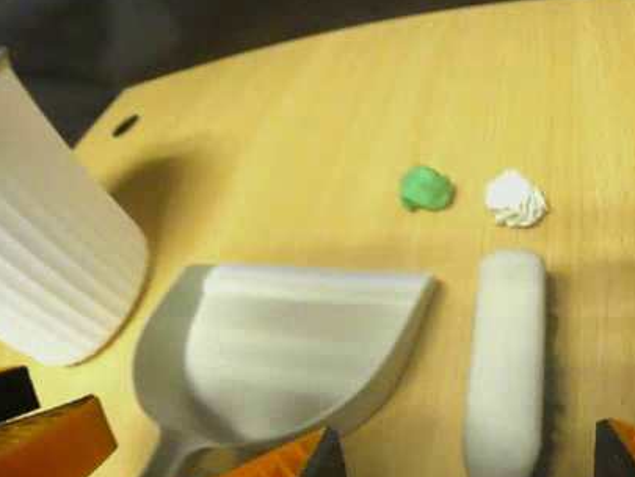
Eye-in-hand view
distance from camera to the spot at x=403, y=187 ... 13.0 inches
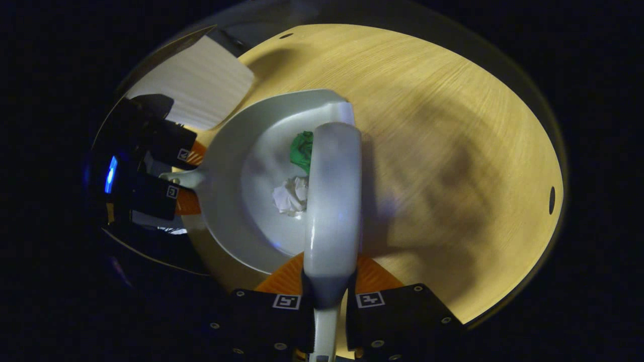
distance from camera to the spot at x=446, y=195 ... 4.9 inches
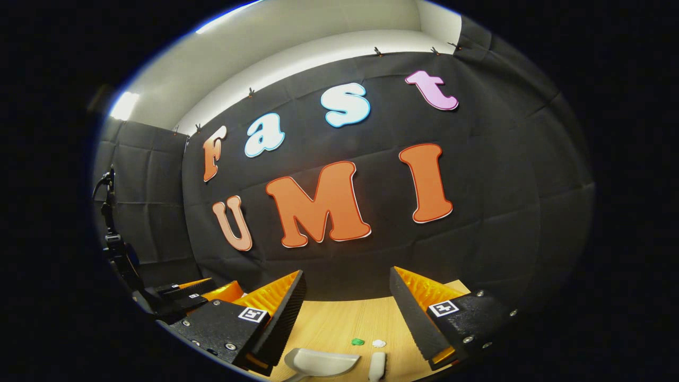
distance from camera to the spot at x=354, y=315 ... 21.5 inches
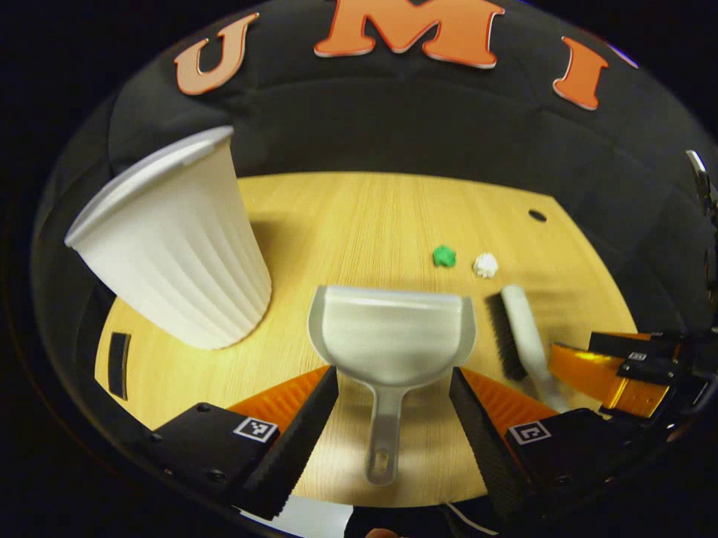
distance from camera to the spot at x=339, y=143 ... 15.1 inches
